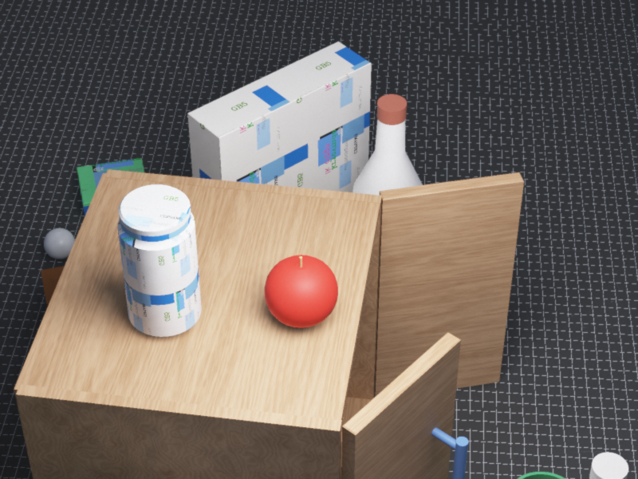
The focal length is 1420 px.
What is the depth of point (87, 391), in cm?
117.3
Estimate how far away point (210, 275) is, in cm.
127.7
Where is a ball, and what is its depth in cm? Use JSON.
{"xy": [59, 243], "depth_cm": 169.4}
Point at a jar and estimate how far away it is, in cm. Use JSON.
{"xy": [159, 260], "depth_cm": 115.3}
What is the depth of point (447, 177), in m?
1.834
